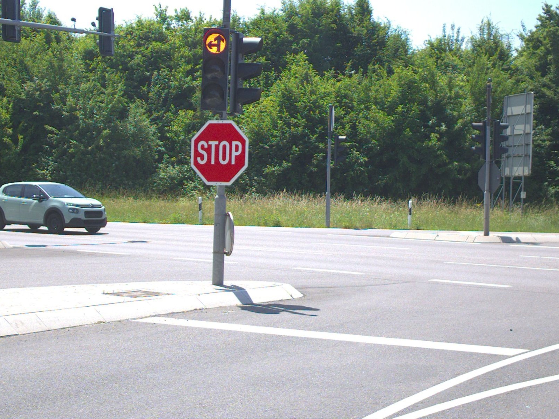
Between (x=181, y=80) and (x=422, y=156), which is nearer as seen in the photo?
(x=422, y=156)

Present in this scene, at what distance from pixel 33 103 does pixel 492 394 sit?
56.0 meters

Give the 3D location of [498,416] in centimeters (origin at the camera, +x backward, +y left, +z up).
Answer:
(-830, -151, -143)

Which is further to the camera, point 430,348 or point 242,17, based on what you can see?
point 242,17

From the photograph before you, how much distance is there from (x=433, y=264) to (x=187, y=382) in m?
15.9

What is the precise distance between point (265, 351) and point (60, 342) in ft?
6.66

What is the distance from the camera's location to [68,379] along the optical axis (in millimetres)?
9391

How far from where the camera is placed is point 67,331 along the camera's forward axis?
12.5 m

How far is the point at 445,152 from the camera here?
2303 inches

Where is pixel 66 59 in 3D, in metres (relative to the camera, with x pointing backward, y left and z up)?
(-63.98, 11.41, 8.01)

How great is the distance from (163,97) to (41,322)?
175 feet

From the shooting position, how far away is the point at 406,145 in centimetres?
6059

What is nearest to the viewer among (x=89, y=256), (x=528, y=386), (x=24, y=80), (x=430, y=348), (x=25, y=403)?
(x=25, y=403)

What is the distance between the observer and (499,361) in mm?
11021

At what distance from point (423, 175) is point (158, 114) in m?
14.0

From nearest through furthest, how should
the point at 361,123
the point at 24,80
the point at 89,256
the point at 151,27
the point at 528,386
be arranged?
the point at 528,386 < the point at 89,256 < the point at 361,123 < the point at 24,80 < the point at 151,27

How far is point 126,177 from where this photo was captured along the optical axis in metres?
61.4

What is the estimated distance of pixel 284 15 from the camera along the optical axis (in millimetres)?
69226

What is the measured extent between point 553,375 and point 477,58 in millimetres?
57906

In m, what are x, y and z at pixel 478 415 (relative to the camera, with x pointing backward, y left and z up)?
(-8.26, -1.37, -1.41)

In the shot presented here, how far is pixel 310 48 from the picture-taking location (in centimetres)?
6827

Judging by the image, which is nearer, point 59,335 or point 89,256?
point 59,335

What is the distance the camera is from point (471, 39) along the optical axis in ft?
229
